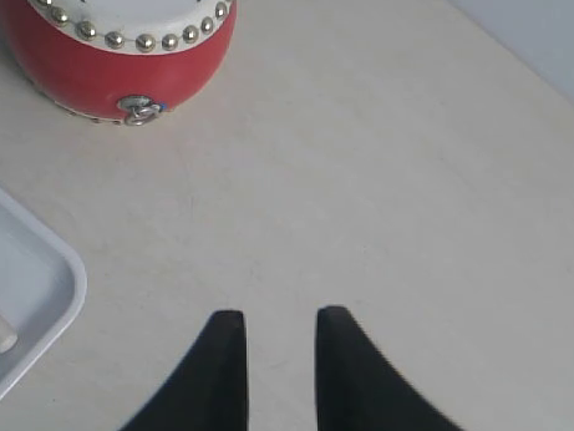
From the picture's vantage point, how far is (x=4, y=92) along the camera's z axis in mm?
374

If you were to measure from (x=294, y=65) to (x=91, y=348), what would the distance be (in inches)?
9.64

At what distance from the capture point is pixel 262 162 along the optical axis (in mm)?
423

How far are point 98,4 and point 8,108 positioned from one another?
12.0 cm

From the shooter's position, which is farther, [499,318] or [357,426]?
[499,318]

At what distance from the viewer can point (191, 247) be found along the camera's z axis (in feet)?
1.273

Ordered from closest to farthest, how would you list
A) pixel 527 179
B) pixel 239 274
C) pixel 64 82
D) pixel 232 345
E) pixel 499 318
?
pixel 232 345, pixel 64 82, pixel 239 274, pixel 499 318, pixel 527 179

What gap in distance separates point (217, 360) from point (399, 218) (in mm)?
365

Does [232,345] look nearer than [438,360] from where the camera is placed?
Yes

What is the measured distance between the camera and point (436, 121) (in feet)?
1.597

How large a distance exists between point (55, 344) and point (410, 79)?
326 millimetres

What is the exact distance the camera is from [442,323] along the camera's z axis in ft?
1.424

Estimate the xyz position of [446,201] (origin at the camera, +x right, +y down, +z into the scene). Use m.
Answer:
(0.120, -0.011, 0.466)

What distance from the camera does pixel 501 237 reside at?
1.554 feet

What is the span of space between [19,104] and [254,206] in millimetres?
161

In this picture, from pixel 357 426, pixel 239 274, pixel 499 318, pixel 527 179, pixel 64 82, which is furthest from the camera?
pixel 527 179

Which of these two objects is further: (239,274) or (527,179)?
(527,179)

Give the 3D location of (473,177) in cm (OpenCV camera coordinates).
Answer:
(14.5, -3.0, 48.2)

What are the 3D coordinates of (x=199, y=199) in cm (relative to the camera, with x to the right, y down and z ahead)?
(-5.7, -1.0, 39.9)

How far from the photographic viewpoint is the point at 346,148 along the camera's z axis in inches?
17.73

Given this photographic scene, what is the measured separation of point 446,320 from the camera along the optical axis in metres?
0.435

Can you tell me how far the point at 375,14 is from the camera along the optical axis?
499 mm

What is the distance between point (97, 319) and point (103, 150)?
106 mm
